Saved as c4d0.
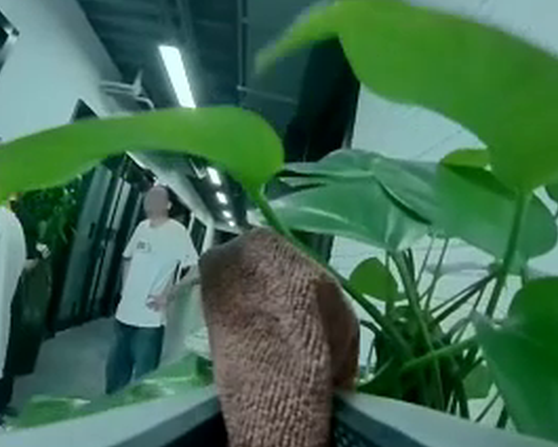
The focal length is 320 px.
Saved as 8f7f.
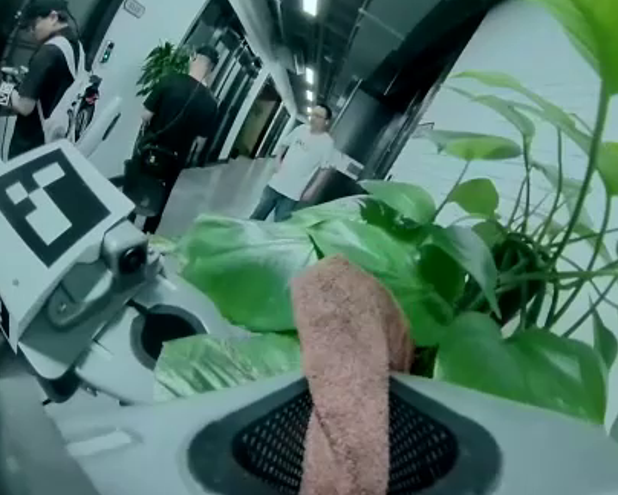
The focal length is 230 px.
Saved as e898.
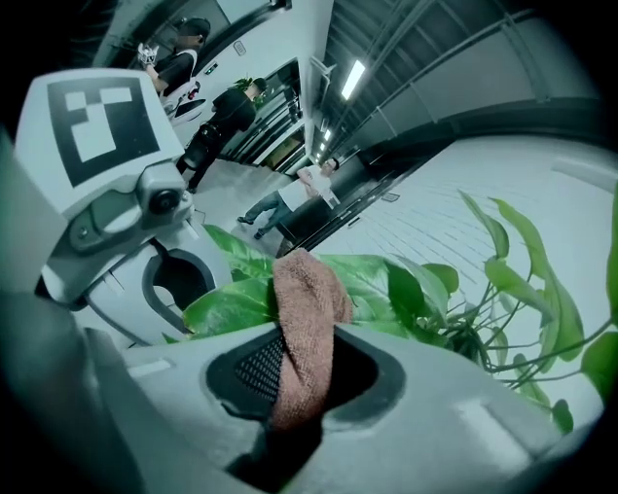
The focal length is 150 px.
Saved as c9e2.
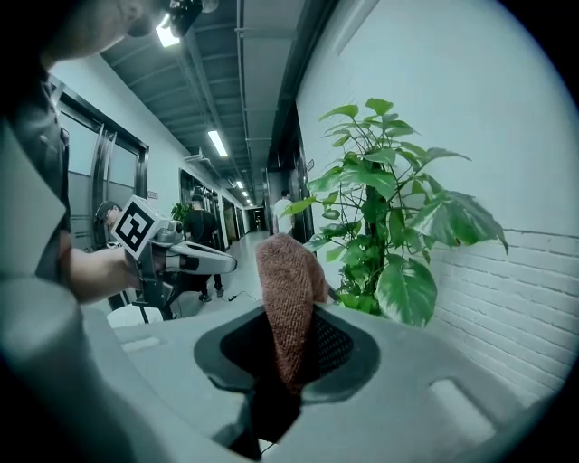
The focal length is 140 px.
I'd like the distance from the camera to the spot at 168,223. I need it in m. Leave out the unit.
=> 0.2
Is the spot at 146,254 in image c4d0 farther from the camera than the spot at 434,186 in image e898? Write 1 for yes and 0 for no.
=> 1
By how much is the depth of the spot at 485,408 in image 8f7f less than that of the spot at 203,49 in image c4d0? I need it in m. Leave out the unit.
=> 2.8
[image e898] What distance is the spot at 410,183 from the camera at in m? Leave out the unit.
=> 1.3
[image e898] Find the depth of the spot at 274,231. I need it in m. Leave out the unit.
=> 3.1
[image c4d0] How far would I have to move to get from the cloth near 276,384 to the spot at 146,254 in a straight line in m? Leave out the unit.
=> 2.3
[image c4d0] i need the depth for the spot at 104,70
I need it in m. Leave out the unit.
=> 3.1
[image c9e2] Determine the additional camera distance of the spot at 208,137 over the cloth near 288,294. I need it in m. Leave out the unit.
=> 2.5
